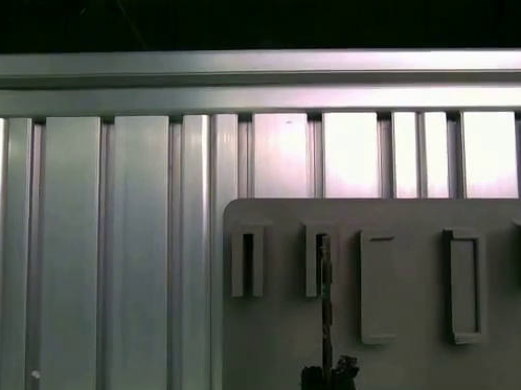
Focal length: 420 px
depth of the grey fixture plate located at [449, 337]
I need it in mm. 222 mm
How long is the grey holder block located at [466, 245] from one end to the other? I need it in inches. 2.3 in
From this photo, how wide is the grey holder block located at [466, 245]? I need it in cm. 1.9 cm
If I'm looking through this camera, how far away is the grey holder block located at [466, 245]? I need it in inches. 8.5 in
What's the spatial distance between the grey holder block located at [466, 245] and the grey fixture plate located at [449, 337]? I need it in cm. 5.1 cm
